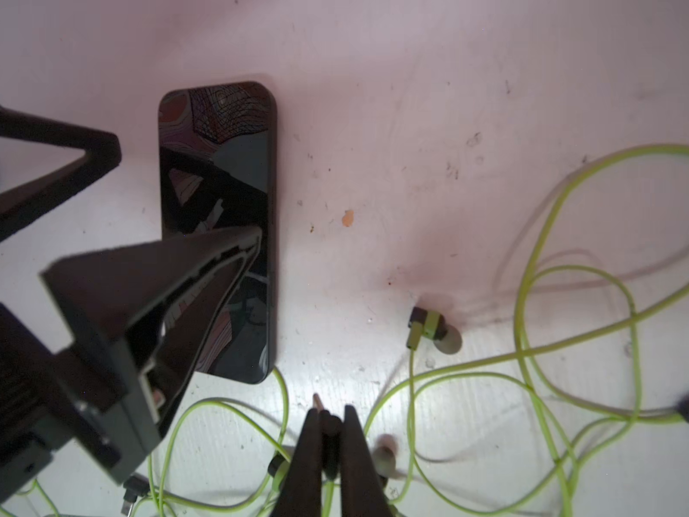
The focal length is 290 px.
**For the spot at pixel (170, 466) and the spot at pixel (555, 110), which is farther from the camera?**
The spot at pixel (170, 466) is more distant.

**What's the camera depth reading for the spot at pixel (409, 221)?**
Depth: 138 mm.

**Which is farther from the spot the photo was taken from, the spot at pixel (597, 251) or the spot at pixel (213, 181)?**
My answer is the spot at pixel (213, 181).

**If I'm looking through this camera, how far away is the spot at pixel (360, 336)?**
That's 150 mm.

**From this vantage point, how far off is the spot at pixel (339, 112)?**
Approximately 142 mm.

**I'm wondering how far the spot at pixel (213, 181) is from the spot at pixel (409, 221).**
107 mm or so.

